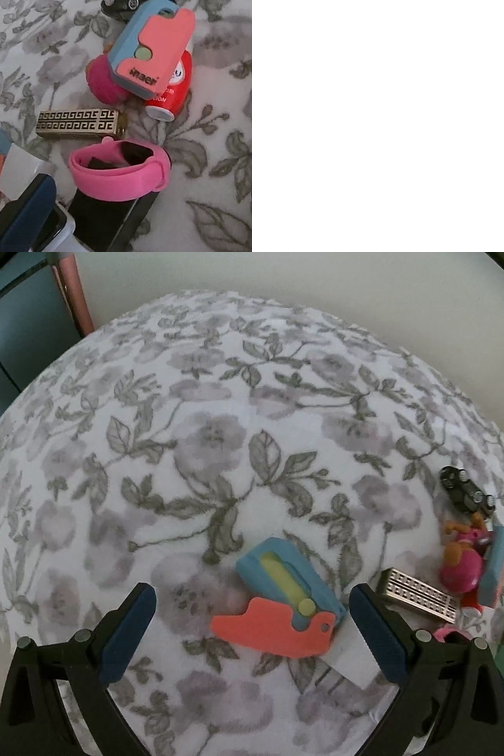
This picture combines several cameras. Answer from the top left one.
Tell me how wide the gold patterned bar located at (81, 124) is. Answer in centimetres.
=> approximately 2.2 centimeters
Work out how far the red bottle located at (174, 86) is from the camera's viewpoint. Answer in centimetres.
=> approximately 15.9 centimeters
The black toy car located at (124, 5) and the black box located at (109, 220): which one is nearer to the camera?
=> the black box
